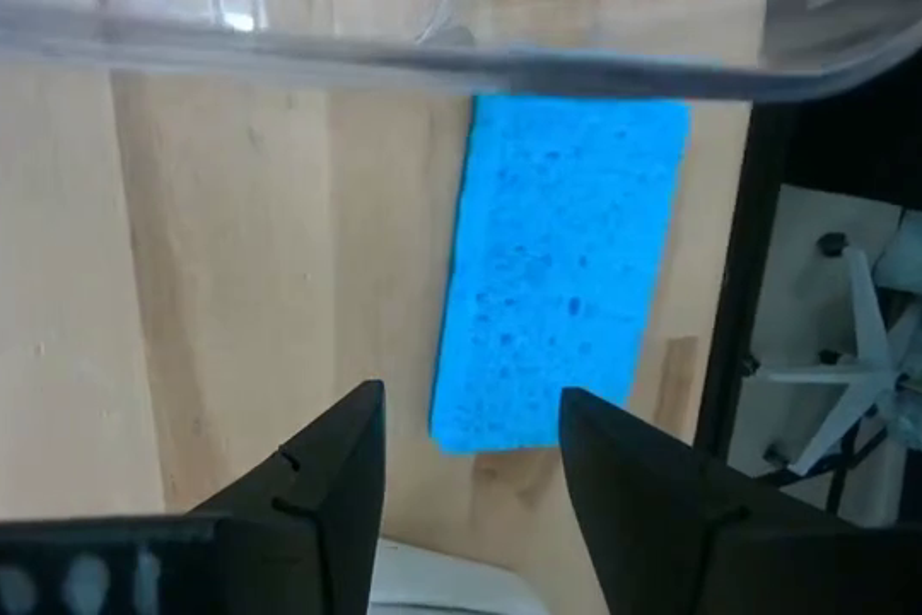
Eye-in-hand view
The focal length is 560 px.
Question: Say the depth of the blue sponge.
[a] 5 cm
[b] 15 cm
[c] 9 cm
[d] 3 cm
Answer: b

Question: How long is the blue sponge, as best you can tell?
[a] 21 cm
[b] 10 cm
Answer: b

